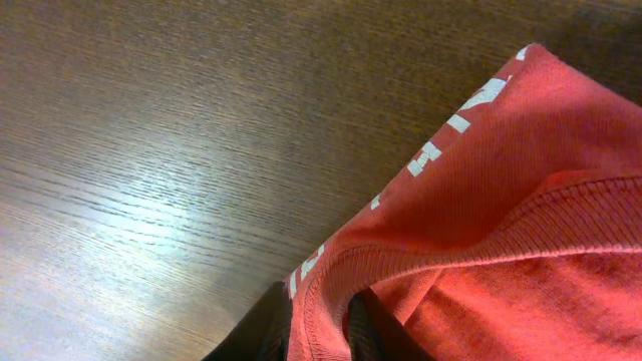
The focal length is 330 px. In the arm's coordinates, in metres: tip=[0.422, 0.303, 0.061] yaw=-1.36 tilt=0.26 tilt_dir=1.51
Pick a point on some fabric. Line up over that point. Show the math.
Fabric: at (492, 246)
Where the gripper would land: (325, 277)
Error right in the picture ≈ 0.044 m
Error up in the picture ≈ 0.021 m
Picture right, in the arm's axes = (cos(yaw), sin(yaw)) = (cos(-1.36), sin(-1.36)) = (0.209, -0.978)
Picture up, in the arm's axes = (-sin(yaw), cos(yaw)) = (0.978, 0.209)
Move = error right × picture right + error up × picture up = 0.044 × (0.209, -0.978) + 0.021 × (0.978, 0.209) = (0.030, -0.039) m
Goal = tip + move = (0.422, 0.303) + (0.030, -0.039) = (0.452, 0.264) m
Distance to move = √(0.030² + (-0.039)²) = 0.049 m
Lined up before the move (within 0.02 m)? 0.049 ≥ 0.02, so no
